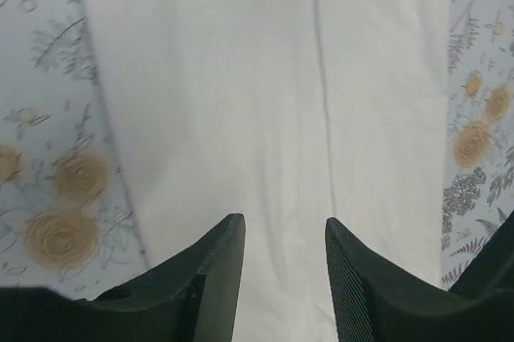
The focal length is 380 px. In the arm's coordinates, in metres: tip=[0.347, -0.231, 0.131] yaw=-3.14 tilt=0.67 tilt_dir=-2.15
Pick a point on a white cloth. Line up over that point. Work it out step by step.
White cloth: pixel (274, 69)
Spot straight below the gripper: (212, 153)
Gap right in the picture ≈ 0.042 m
Gap up in the picture ≈ 0.052 m
Picture right, in the arm's axes = (cos(yaw), sin(yaw)) = (cos(-3.14), sin(-3.14)) = (-1.000, -0.002)
Picture up, in the arm's axes = (-sin(yaw), cos(yaw)) = (0.002, -1.000)
Move = gap right · picture right + gap up · picture up = 0.042 · (-1.000, -0.002) + 0.052 · (0.002, -1.000) = (-0.042, -0.052) m
New position = tip + move = (0.347, -0.231) + (-0.042, -0.052) = (0.305, -0.283) m
Length of the move = √((-0.042)² + (-0.052)²) = 0.067 m
Lined up before moving (within 0.02 m)? 0.067 ≥ 0.02, so no
